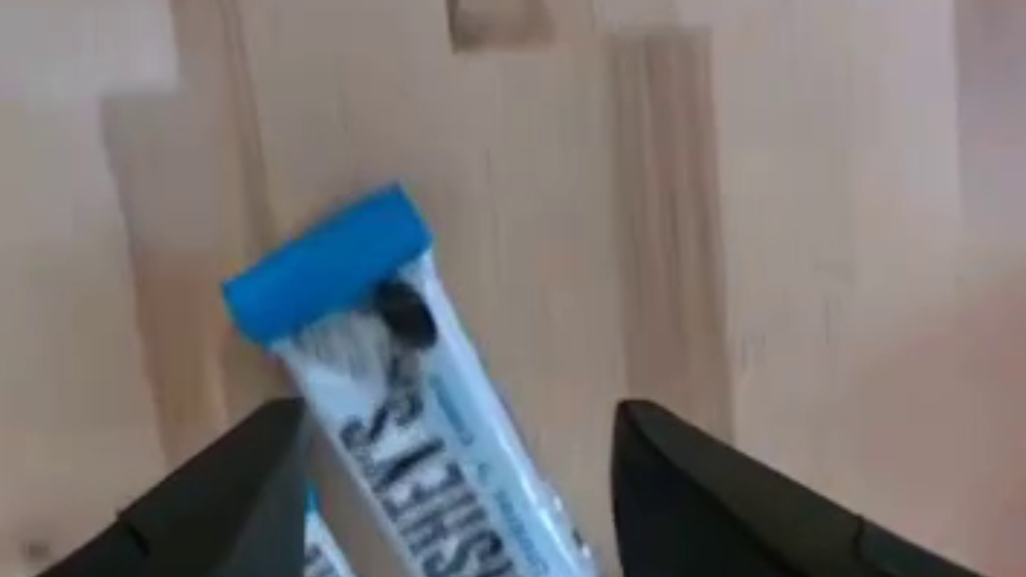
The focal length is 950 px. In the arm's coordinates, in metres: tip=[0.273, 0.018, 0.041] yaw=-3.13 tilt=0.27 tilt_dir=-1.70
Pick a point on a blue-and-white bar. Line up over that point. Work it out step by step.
Blue-and-white bar: pixel (436, 482)
Spot straight below the gripper: (449, 385)
Gap right in the picture: about -0.001 m
Gap up in the picture: about -0.017 m
Picture right, in the arm's axes = (cos(yaw), sin(yaw)) = (cos(-3.13), sin(-3.13)) = (-1.000, -0.012)
Picture up, in the arm's axes = (-sin(yaw), cos(yaw)) = (0.012, -1.000)
Move = gap right * picture right + gap up * picture up = -0.001 * (-1.000, -0.012) + (-0.017) * (0.012, -1.000) = (0.001, 0.017) m
New position = tip + move = (0.273, 0.018) + (0.001, 0.017) = (0.274, 0.035) m
Distance to move = sqrt(0.001^2 + 0.017^2) = 0.017 m
Lined up to begin with (within 0.02 m)? 0.017 < 0.02, so yes
